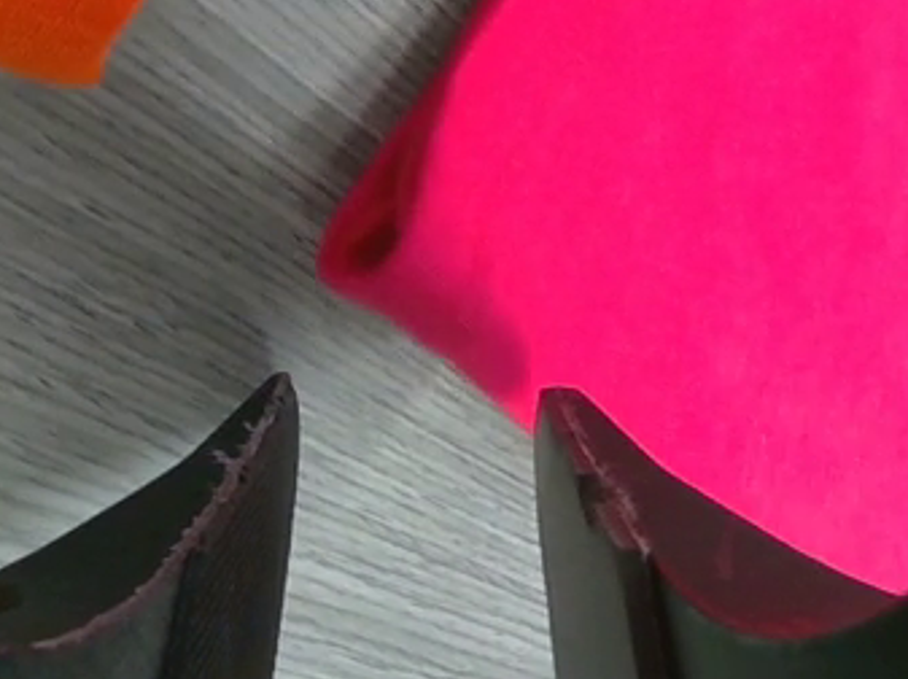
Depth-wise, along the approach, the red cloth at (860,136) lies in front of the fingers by 7.6cm.
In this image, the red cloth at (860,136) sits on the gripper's right.
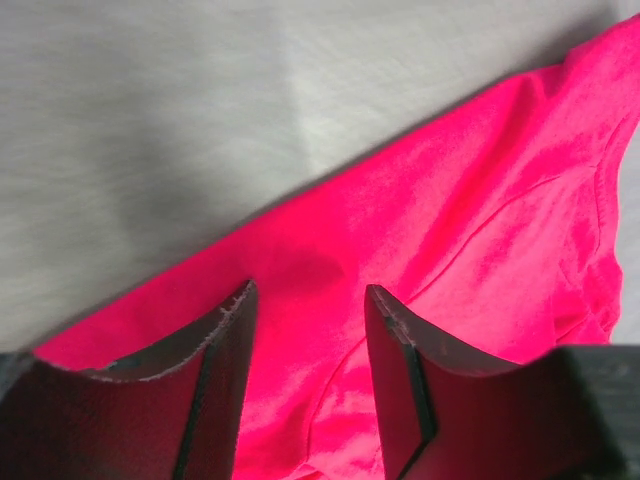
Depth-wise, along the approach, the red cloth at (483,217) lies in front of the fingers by 4.6cm.
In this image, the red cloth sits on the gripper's right.
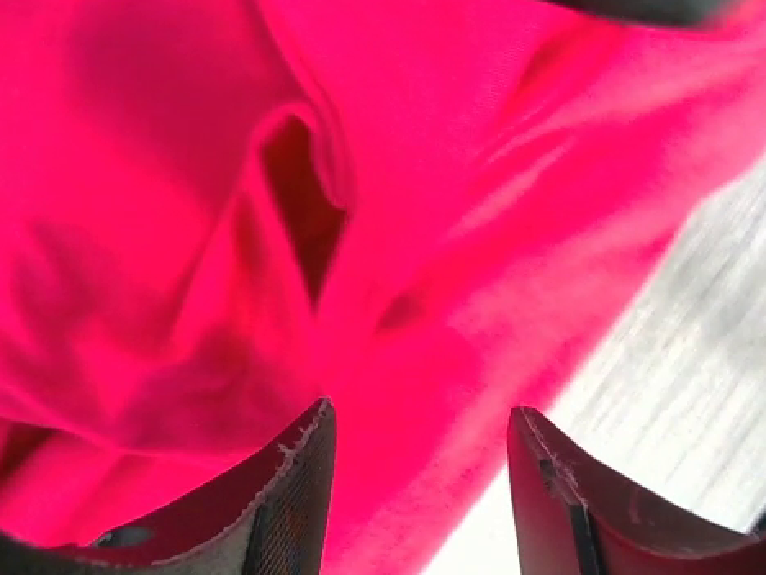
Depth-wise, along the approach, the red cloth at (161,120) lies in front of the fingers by 4.3cm.
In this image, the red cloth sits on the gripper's left.
